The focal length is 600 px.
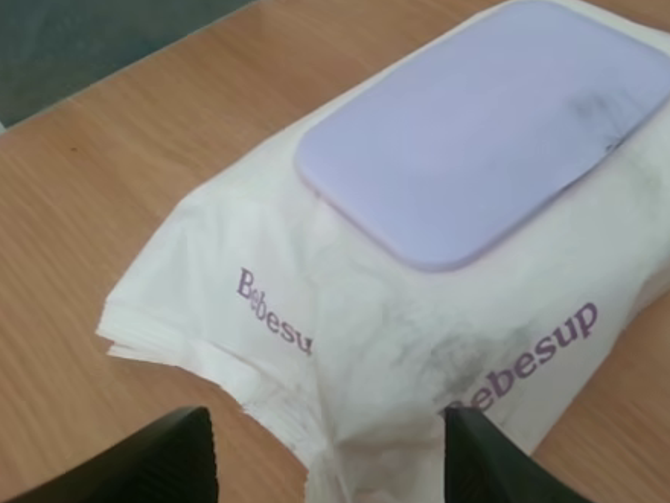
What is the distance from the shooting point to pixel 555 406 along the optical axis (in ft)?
0.510

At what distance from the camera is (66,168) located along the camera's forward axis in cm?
28.9

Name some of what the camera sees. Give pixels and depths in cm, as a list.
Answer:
- lid (497, 127): 16.5 cm
- pack (506, 296): 14.3 cm

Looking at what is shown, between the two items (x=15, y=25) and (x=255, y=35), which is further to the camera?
(x=255, y=35)

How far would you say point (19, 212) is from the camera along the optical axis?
27.6cm

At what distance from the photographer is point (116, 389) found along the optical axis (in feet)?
0.718

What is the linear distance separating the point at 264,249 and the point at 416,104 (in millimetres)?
62

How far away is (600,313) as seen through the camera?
5.81 inches

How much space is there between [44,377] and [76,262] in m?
0.051

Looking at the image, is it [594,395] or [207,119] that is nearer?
[594,395]

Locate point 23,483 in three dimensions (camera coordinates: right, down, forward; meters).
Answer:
(-0.103, 0.078, 0.203)

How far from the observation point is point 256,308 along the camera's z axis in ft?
0.553

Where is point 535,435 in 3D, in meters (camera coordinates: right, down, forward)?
(0.056, 0.051, 0.158)

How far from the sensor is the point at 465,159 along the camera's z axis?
0.160 meters

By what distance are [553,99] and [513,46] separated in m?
0.032

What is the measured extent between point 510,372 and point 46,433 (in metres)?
0.163

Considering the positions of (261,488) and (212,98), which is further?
(212,98)

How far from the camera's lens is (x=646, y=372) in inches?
7.70
